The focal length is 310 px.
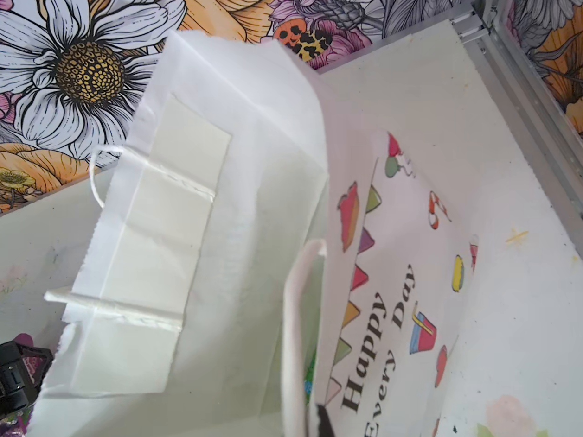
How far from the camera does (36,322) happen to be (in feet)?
1.671

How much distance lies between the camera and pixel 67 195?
1.962 feet

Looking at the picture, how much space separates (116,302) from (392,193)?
0.153 m

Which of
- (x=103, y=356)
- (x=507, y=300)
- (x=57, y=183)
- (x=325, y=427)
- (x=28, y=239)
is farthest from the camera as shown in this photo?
(x=57, y=183)

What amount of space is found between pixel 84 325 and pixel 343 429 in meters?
0.136

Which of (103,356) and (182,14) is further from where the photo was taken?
(182,14)

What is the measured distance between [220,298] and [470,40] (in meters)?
0.484

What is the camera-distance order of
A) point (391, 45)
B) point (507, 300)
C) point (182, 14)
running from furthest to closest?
point (391, 45) → point (182, 14) → point (507, 300)

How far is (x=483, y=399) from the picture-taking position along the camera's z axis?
0.923 feet

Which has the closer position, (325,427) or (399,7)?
(325,427)

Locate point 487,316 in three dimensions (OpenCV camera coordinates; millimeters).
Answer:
(204, 96, 307)

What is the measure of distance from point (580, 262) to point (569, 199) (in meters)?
0.071

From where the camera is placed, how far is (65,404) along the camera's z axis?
0.492ft

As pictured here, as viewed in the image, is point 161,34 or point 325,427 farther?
point 161,34

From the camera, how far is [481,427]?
0.899 feet

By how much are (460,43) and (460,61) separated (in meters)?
0.030

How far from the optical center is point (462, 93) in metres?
0.410

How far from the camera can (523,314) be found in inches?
11.69

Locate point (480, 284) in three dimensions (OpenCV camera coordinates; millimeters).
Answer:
(204, 67, 320)

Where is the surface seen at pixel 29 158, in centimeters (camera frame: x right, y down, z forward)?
(-44.9, -9.4, 57.3)

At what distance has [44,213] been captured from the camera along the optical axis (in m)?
0.603

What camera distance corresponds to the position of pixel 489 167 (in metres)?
0.363

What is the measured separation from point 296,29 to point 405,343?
17.90 inches
